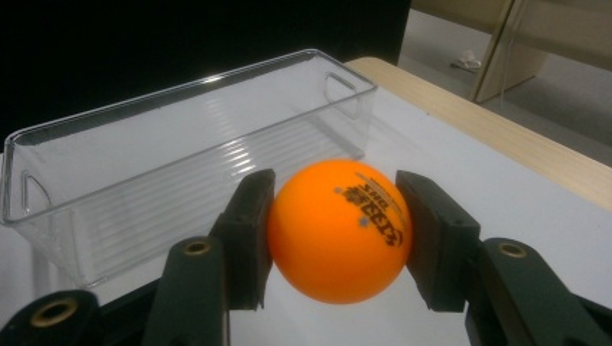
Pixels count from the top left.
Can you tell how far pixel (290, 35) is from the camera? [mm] 1109mm
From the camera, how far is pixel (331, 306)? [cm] 19.7cm
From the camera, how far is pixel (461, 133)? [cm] 33.0cm
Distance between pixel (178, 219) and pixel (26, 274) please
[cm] 10.7cm
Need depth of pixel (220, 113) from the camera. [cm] 29.5cm
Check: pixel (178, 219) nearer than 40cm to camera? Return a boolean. true
